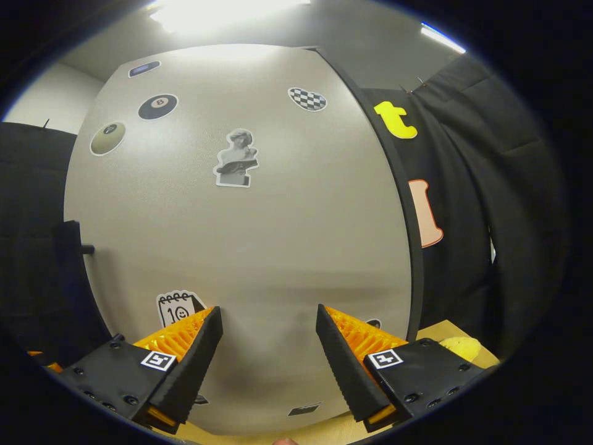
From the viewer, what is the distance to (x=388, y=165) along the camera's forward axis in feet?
0.659

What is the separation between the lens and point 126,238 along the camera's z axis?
0.349 feet

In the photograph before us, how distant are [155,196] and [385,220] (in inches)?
8.17

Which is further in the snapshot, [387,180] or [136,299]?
[387,180]

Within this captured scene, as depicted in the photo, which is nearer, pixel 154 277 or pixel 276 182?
pixel 154 277

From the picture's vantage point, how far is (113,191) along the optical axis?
0.105m

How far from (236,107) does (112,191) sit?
14.1 centimetres

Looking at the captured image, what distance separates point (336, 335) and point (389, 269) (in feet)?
0.376

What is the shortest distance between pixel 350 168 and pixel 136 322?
0.246 metres

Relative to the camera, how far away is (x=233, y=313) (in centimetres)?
12.9

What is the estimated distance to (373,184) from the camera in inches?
7.50

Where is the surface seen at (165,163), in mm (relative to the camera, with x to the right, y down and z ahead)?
(-101, -55, 126)

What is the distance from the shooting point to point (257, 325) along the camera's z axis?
0.438 feet

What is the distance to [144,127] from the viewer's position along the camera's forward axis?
120 millimetres

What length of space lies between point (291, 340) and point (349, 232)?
0.387 feet

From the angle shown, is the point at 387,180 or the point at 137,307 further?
the point at 387,180

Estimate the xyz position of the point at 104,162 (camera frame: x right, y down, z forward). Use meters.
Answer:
(-0.161, -0.062, 0.102)

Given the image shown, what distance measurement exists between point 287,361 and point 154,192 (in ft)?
0.643

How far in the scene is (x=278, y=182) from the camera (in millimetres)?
157

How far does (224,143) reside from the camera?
14.6 centimetres

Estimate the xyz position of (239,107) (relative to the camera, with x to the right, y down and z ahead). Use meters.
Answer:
(-0.050, -0.127, 0.157)
